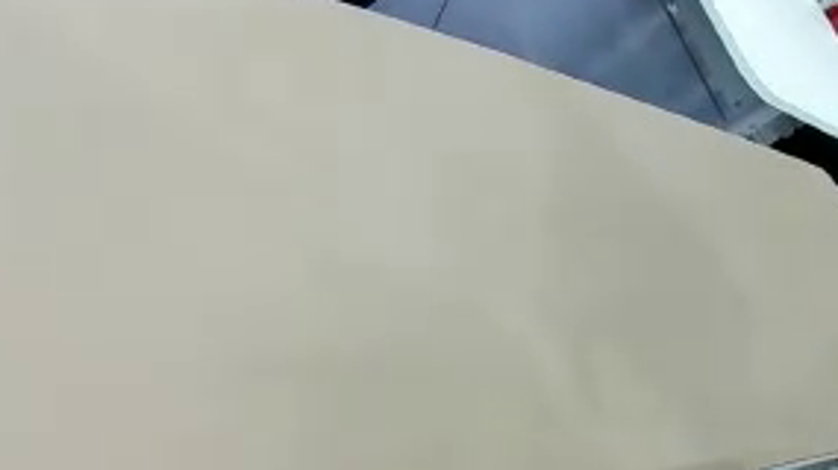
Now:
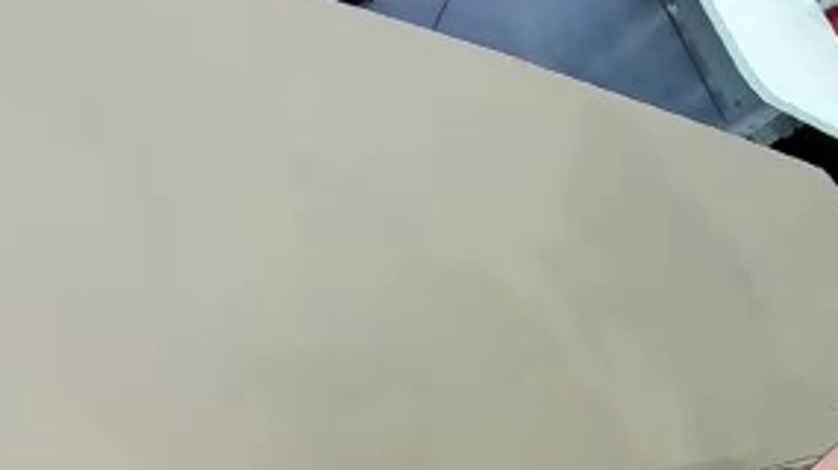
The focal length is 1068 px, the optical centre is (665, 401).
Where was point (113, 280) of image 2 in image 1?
[112, 282]
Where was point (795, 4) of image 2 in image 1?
[795, 4]
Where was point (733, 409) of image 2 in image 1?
[733, 410]
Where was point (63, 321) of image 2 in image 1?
[62, 324]
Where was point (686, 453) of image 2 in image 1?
[685, 454]
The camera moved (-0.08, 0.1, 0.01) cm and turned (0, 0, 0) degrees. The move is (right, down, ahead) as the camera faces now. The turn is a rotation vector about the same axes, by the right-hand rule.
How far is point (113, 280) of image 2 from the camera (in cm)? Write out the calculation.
Same point in image 1: (112, 282)
Lens distortion: too large to triangulate
Depth by eye ≈ 37.9 cm
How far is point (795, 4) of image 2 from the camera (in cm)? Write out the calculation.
Same point in image 1: (795, 4)
Lens distortion: too large to triangulate
Depth by eye ≈ 163.6 cm
